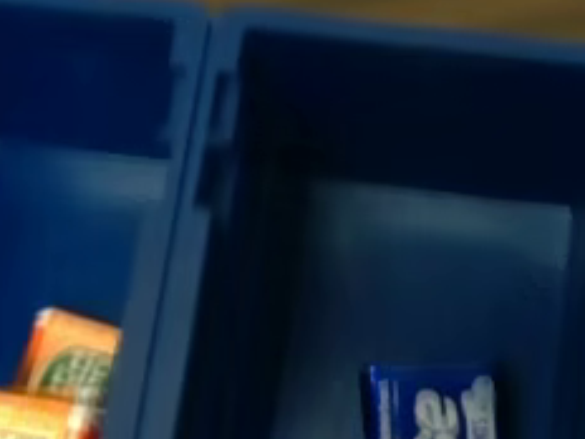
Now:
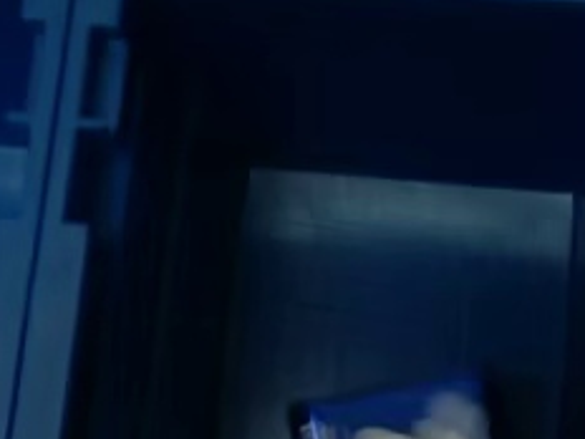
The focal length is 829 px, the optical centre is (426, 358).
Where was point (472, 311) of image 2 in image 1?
[486, 298]
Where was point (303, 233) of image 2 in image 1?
[353, 229]
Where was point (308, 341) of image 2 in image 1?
[353, 317]
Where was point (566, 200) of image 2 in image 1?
[565, 212]
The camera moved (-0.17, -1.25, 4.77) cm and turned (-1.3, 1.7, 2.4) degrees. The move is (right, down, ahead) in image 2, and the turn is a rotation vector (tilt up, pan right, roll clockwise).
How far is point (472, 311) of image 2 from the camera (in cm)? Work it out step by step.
Match in image 1: (486, 298)
Lens distortion: small
Corrected for the turn = (486, 298) rotated by (1.3, -1.7, -2.4) degrees = (458, 277)
Shift in y = 277 - 311 = -34 px
Pixels from centre = 277 - 358 = -81 px
Depth = (focal length * move down - pixels from centre * move ahead) / shift = (829 * (-1.25) - (-81) * 4.77) / (-34) = (-1036.25 - (-386.37)) / (-34) = -649.88 / (-34) = 19.1 cm
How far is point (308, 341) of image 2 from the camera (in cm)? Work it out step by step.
Match in image 1: (353, 317)
Lens distortion: small
Corrected for the turn = (353, 317) rotated by (1.3, -1.7, -2.4) degrees = (326, 302)
Shift in y = 302 - 341 = -39 px
Pixels from centre = 302 - 358 = -56 px
Depth = (focal length * move down - pixels from centre * move ahead) / shift = (829 * (-1.25) - (-56) * 4.77) / (-39) = (-1036.25 - (-267.12)) / (-39) = -769.13 / (-39) = 19.7 cm
